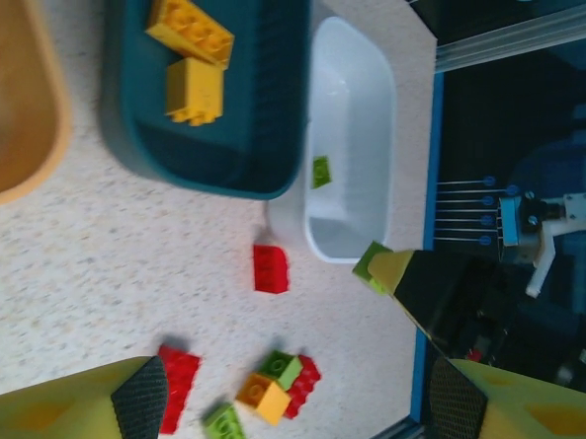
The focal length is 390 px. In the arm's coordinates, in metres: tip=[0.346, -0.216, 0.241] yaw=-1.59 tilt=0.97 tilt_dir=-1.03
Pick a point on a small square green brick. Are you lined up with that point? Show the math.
Small square green brick: at (320, 162)
Spot straight below the gripper: (17, 285)
Error right in the image ≈ 0.279 m
Error up in the image ≈ 0.110 m
Image right, in the arm's axes = (cos(yaw), sin(yaw)) = (cos(-1.59), sin(-1.59)) = (-0.019, -1.000)
Image up, in the arm's axes = (-sin(yaw), cos(yaw)) = (1.000, -0.019)
Move = error right * image right + error up * image up = 0.279 * (-0.019, -1.000) + 0.110 * (1.000, -0.019) = (0.105, -0.281) m
Goal = tip + move = (0.346, -0.216) + (0.105, -0.281) = (0.451, -0.497) m
Distance to move = sqrt(0.105^2 + (-0.281)^2) = 0.300 m
Lined up (within 0.02 m)? 0.300 >= 0.02, so no
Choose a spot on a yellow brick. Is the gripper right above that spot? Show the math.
Yellow brick: at (261, 394)
Spot straight below the gripper: (17, 285)
Error right in the image ≈ 0.191 m
Error up in the image ≈ -0.124 m
Image right, in the arm's axes = (cos(yaw), sin(yaw)) = (cos(-1.59), sin(-1.59)) = (-0.019, -1.000)
Image up, in the arm's axes = (-sin(yaw), cos(yaw)) = (1.000, -0.019)
Move = error right * image right + error up * image up = 0.191 * (-0.019, -1.000) + (-0.124) * (1.000, -0.019) = (-0.128, -0.189) m
Goal = tip + move = (0.346, -0.216) + (-0.128, -0.189) = (0.218, -0.405) m
Distance to move = sqrt((-0.128)^2 + (-0.189)^2) = 0.228 m
Lined up (within 0.02 m)? 0.228 >= 0.02, so no
